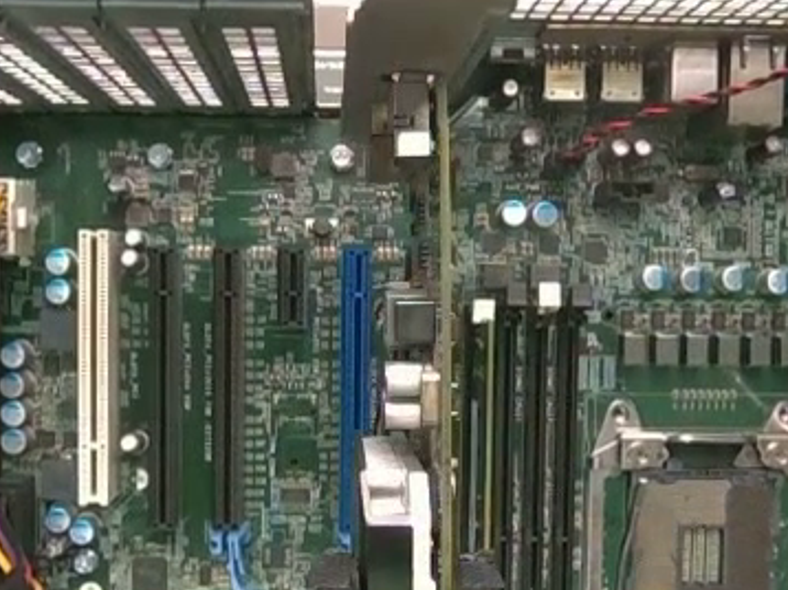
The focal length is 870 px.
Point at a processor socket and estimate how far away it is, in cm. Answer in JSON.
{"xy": [705, 549], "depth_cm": 28.4}
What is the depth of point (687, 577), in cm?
28.4
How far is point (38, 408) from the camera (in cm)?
27.6
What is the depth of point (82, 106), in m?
0.266
